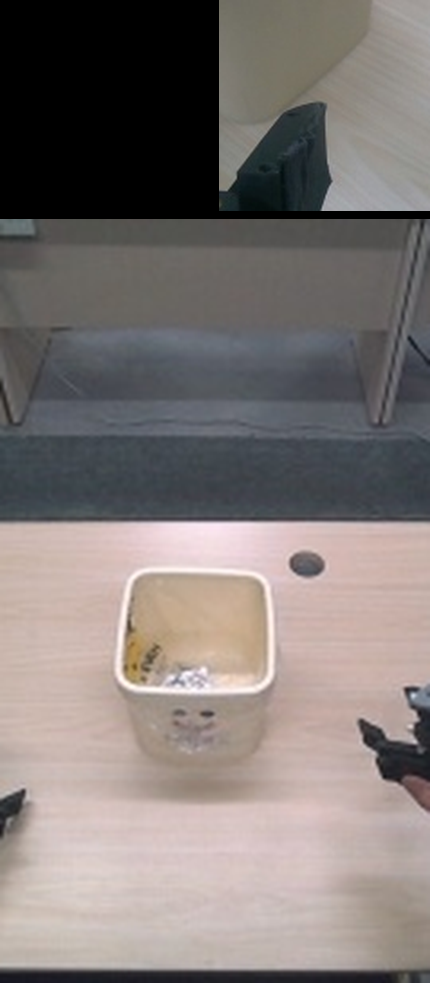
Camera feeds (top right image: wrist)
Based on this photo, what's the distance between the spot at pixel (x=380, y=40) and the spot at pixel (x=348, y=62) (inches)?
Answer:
Just about 1.3 inches.
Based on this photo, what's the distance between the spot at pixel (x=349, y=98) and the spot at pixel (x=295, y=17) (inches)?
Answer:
Just about 3.1 inches.
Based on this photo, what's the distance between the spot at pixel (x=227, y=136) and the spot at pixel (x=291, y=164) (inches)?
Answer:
Just about 7.5 inches.
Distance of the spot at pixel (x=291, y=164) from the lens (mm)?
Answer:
Maybe 77 millimeters.
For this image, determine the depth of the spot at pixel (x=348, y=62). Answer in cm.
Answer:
The spot at pixel (x=348, y=62) sits about 29.3 centimeters away.
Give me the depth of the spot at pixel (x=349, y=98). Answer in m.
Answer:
That's 0.273 meters.
